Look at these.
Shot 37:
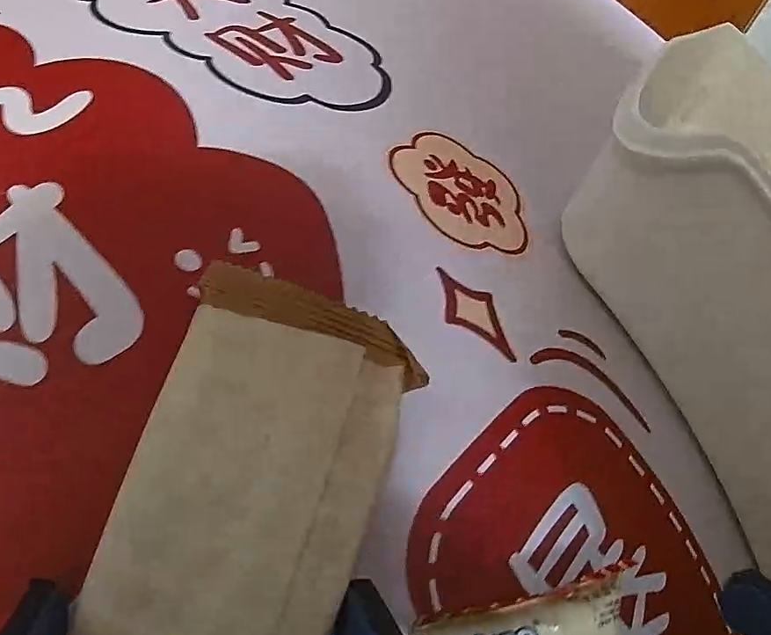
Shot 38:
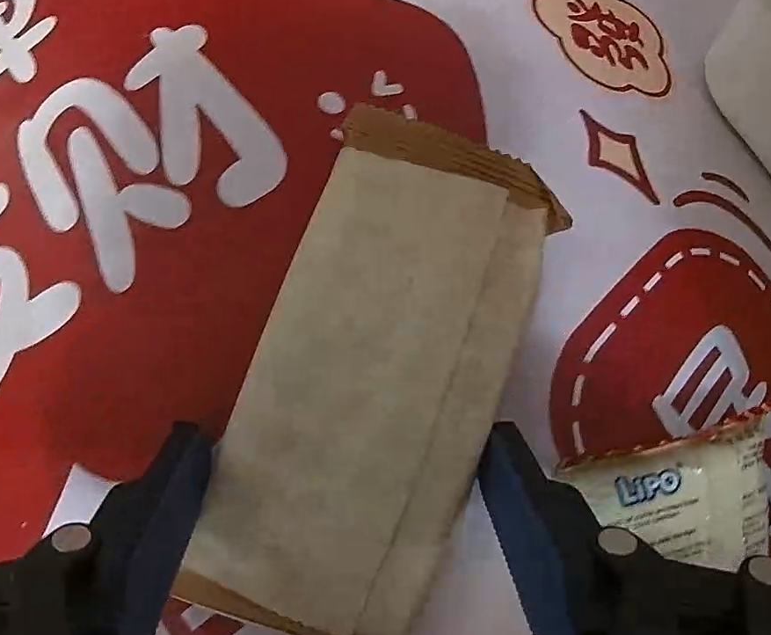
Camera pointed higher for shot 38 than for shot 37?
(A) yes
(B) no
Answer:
(B)
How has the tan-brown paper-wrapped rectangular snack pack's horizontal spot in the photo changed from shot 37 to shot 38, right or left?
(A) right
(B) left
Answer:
(A)
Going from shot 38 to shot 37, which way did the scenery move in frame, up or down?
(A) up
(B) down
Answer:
(B)
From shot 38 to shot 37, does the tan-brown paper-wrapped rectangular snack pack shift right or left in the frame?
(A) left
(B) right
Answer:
(A)
